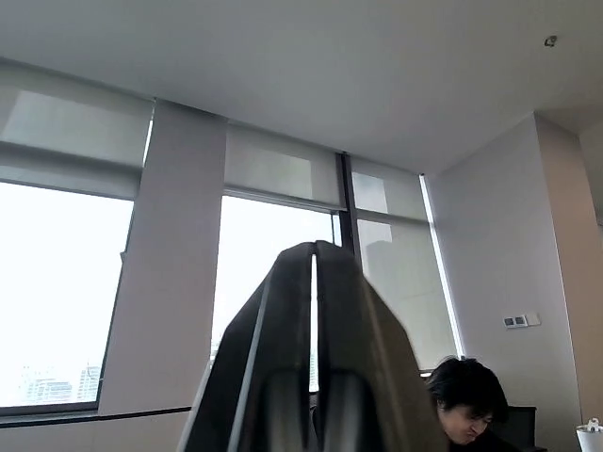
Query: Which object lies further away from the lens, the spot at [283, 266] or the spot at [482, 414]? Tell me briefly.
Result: The farther one is the spot at [482, 414].
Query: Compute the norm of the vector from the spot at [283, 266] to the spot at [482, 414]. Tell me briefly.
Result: Somewhere around 1177 millimeters.
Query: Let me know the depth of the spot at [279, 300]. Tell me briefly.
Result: About 65 millimeters from the camera.
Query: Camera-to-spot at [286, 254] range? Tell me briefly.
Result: Maybe 80 millimeters.
